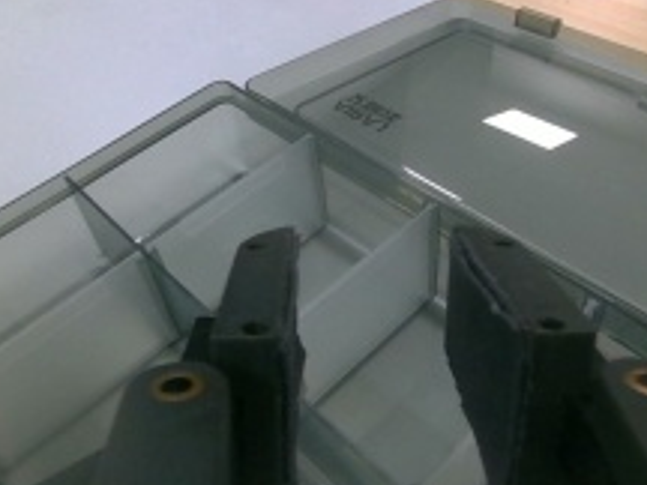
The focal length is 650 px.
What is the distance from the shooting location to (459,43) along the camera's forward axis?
28.7 cm

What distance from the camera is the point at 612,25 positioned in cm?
33.9

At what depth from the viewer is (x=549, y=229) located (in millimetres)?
218

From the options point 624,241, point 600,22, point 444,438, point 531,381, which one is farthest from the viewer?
point 600,22

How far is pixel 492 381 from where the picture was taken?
0.079 m

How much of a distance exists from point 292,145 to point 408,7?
0.165 metres

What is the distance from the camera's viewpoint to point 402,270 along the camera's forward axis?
18.0 cm

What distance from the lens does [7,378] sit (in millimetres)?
163

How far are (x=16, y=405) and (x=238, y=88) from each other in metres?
0.122

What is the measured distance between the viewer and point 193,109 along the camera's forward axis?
0.727ft

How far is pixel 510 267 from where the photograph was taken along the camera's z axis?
8.6cm

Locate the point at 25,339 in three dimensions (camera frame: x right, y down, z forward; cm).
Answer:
(-7.5, 2.4, 16.2)

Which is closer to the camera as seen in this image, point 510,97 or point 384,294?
point 384,294

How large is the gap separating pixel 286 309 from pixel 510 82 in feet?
0.720

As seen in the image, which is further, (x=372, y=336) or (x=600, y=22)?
(x=600, y=22)

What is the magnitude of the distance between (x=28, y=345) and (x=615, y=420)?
0.473 ft

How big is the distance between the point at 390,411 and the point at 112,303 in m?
0.082

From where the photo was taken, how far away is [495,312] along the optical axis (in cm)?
7.8

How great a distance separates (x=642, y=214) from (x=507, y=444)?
171mm

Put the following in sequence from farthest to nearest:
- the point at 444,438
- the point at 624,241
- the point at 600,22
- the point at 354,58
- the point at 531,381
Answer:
1. the point at 600,22
2. the point at 354,58
3. the point at 624,241
4. the point at 444,438
5. the point at 531,381

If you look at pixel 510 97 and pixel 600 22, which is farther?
pixel 600 22

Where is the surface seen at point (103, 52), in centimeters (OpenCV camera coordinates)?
(-11.3, -9.7, 33.1)

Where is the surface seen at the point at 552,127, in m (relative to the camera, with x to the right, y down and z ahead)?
(0.088, -0.044, 0.251)
